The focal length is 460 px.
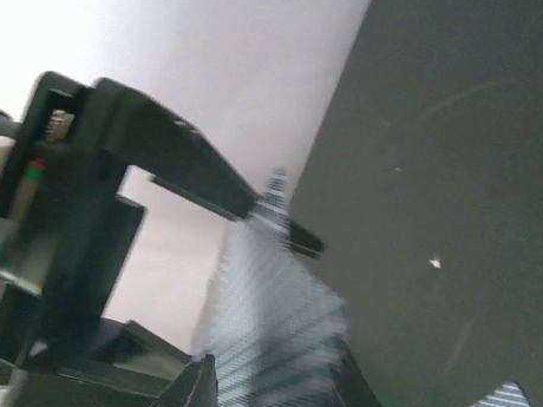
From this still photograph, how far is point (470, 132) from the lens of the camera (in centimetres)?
30.8

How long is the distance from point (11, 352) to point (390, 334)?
0.871 feet

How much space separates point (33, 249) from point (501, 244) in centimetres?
24.1

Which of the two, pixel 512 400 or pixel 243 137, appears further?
pixel 243 137

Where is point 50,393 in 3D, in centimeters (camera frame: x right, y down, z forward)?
(-6.7, 5.7, 13.3)

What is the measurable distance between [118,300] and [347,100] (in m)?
0.43

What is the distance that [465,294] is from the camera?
281 mm

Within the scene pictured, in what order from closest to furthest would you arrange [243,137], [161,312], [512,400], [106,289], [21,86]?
[106,289]
[512,400]
[21,86]
[243,137]
[161,312]

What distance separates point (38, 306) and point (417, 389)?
0.25 meters

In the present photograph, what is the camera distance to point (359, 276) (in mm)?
389

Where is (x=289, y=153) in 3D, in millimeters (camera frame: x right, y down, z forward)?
(24, -65, 619)

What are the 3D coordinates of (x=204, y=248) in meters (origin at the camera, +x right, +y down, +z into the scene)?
(-0.095, 0.064, 0.655)

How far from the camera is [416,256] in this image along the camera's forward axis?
33.0 centimetres

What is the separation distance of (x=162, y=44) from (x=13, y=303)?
0.44 meters

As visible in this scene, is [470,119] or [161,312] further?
[161,312]

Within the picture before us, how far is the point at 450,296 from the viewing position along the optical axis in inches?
11.52

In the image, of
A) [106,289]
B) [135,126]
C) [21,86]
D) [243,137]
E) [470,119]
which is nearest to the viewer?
[135,126]

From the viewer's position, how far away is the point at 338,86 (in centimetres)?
50.3

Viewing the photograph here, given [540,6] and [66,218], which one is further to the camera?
[540,6]

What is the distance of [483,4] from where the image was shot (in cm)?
32.3

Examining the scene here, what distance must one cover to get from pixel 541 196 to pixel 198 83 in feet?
1.32

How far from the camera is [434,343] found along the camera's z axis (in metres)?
0.29

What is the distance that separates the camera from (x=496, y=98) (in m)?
0.29
